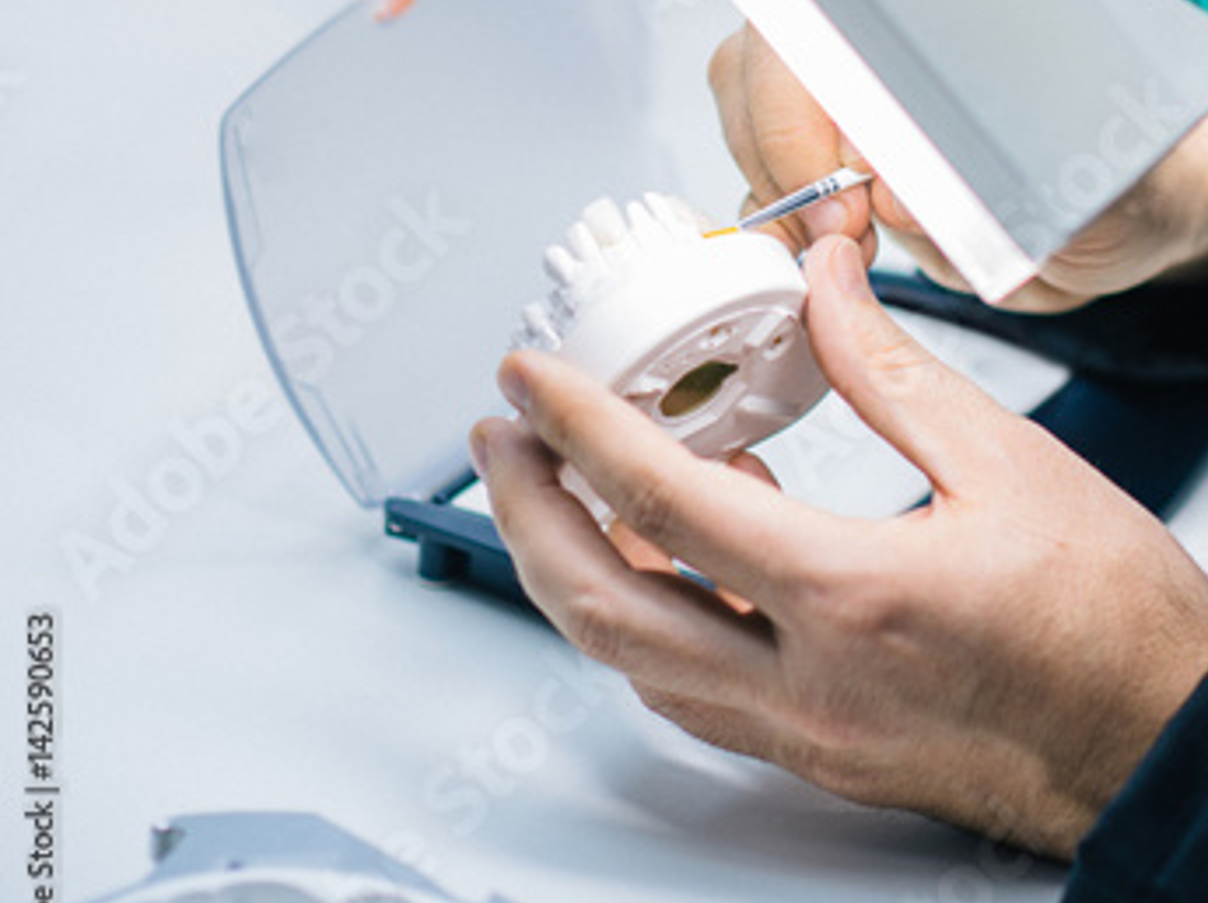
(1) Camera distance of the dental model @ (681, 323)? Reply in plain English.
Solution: Its depth is about 73.3 cm.
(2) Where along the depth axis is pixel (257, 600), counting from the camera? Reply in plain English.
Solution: Looks like 83.0 cm.
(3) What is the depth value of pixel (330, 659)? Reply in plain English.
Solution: I'd estimate 81.0 cm.
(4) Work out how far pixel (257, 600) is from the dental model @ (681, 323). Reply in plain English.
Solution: 16.4 cm
